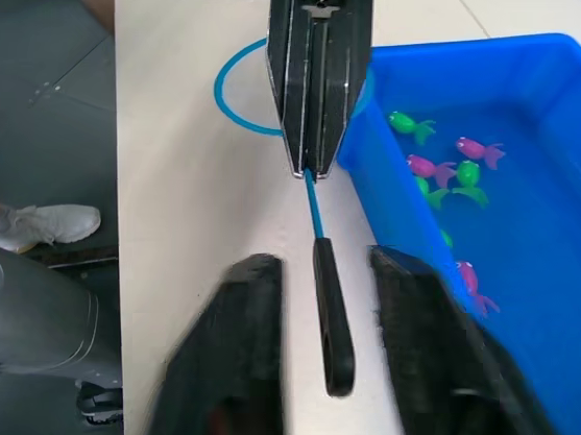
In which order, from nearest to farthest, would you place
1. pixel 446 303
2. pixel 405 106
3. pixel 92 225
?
1. pixel 446 303
2. pixel 405 106
3. pixel 92 225

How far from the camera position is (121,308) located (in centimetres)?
26.1

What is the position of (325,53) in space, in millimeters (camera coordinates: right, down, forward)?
(10, -48, 119)

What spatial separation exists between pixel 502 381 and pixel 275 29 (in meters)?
0.107

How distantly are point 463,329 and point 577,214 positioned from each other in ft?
0.964

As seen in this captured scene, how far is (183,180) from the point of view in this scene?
0.312 m

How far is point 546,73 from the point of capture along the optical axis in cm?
32.1

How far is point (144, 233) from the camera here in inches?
11.34

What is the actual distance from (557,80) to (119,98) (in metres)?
0.359

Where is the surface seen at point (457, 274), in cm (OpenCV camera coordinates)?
(8.3, 2.9, 20.1)

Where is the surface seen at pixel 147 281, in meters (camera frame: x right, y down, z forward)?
(-0.094, 0.042, 0.270)

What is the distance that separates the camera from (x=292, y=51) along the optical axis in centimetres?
11.9

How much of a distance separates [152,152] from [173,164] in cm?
2.1

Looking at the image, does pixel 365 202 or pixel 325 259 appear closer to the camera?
pixel 325 259

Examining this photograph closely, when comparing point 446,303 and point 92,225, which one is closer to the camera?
point 446,303

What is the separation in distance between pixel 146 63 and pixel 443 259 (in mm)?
316

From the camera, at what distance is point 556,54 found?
1.018ft

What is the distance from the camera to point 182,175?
0.314m

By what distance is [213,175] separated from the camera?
1.033 ft

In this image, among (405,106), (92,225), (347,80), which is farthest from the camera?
(92,225)

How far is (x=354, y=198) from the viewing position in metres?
0.296

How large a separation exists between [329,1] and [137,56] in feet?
1.030

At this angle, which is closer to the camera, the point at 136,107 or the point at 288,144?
the point at 288,144
